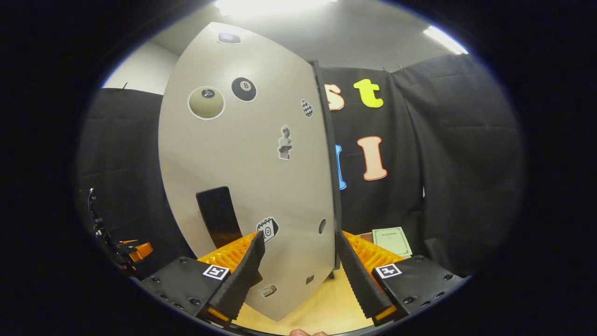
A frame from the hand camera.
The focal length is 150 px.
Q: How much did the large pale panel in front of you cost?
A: Can't tell from the photo.
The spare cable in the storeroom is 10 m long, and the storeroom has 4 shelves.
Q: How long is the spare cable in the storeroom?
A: 10 m
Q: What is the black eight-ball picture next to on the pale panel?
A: It is next to a larger, pale ball picture.
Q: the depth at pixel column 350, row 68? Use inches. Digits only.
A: 34.1
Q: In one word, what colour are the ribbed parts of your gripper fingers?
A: Orange
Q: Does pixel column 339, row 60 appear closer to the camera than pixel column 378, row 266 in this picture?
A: Nope.
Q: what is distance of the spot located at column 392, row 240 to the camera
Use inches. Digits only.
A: 21.8
